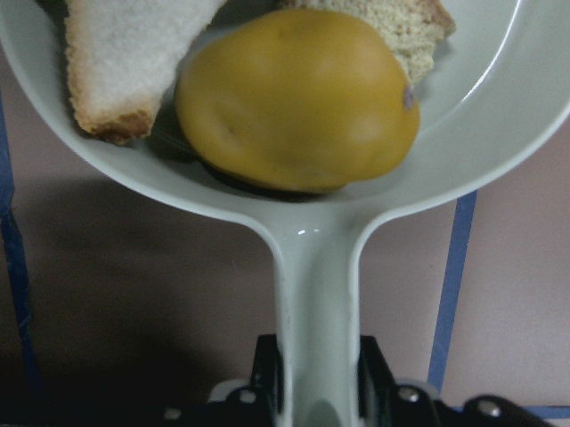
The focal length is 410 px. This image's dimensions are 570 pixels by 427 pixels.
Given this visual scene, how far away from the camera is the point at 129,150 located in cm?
14.7

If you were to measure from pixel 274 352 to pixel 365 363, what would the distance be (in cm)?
3.1

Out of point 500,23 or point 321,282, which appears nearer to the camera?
point 321,282

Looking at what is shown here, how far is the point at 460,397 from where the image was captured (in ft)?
0.837

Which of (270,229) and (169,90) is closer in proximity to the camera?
(270,229)

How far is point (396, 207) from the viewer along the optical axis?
135 millimetres

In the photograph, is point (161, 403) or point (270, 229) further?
point (161, 403)

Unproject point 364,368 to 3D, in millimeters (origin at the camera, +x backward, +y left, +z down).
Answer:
(-137, -26, 51)

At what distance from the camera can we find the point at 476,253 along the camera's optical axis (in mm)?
229

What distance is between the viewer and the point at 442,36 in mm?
156

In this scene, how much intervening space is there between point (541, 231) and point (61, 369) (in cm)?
28.3

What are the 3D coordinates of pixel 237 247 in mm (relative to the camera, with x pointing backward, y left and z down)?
(-223, 27, 18)

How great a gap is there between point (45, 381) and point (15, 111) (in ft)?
0.508

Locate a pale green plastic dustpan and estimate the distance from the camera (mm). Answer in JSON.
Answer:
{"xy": [499, 99], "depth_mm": 163}

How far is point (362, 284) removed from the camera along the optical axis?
0.232 meters

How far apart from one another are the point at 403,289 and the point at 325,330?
0.109m

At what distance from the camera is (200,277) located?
227 millimetres

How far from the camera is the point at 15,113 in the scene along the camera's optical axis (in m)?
0.199
